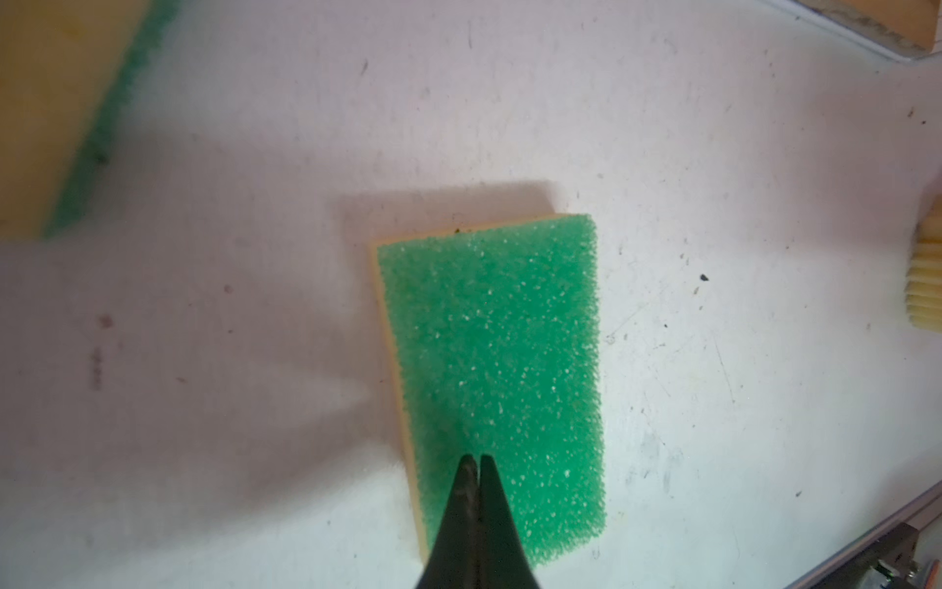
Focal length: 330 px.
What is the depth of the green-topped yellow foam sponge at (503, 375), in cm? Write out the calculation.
Actual size ~ 11.4 cm
Opposite edges: (481, 228), (531, 562)
Size in pixels = sqrt((531 - 481)**2 + (562 - 228)**2) = 338 px
Depth = focal length * actual size / size in pixels = 330 * 11.4 / 338 = 11.1 cm
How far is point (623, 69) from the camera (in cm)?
12.2
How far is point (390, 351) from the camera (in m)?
0.10
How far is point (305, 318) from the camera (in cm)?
9.5
